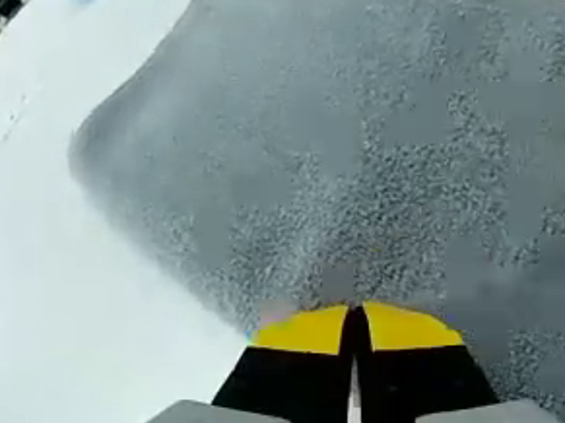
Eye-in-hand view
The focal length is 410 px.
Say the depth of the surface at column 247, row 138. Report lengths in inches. 7.5 inches
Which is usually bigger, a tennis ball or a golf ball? A tennis ball is usually bigger than a golf ball.
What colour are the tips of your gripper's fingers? The tips of the fingers are yellow.
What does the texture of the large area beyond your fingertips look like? Speckled and grainy
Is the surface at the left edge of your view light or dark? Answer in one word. Light
